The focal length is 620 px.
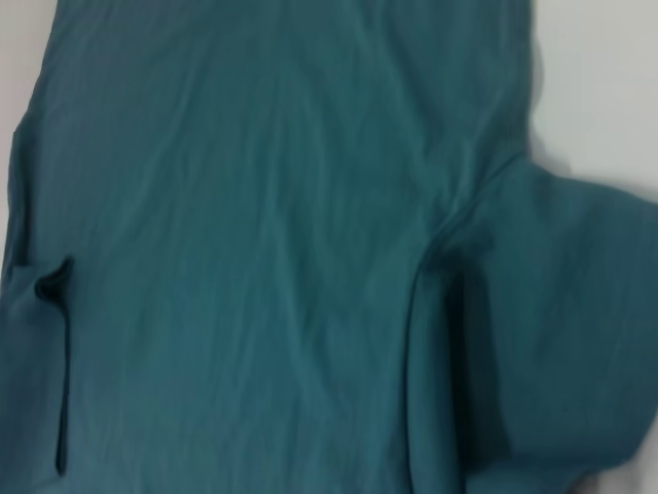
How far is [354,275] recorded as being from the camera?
307mm

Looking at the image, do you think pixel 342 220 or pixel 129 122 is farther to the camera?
pixel 129 122

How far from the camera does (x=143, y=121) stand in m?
0.492

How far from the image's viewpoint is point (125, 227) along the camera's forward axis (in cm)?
45.8

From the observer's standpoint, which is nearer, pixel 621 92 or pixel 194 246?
pixel 621 92

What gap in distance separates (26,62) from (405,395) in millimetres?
636

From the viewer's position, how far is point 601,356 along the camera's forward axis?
0.748ft

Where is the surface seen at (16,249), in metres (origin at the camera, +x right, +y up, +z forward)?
(-0.276, 0.001, 0.546)

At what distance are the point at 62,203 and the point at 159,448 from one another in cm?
26.6

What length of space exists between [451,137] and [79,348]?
30.6cm

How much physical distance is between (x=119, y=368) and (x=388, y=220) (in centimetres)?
21.7

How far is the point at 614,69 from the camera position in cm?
26.1

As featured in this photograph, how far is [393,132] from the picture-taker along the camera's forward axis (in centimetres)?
32.2

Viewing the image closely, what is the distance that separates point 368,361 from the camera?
28.5cm

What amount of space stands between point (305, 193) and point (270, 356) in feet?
0.301

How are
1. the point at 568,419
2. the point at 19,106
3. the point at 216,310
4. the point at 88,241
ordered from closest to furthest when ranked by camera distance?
the point at 568,419 < the point at 216,310 < the point at 88,241 < the point at 19,106

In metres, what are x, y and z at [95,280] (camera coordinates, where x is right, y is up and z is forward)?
(-0.177, -0.022, 0.462)

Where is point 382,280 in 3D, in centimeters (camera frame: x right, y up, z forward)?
(2.3, -1.4, 29.4)

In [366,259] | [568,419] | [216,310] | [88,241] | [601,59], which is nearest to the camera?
[568,419]

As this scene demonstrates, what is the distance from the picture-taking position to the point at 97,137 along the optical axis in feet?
1.747

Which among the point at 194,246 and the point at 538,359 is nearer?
the point at 538,359

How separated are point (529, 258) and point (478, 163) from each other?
0.053 m

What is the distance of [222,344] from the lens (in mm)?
354
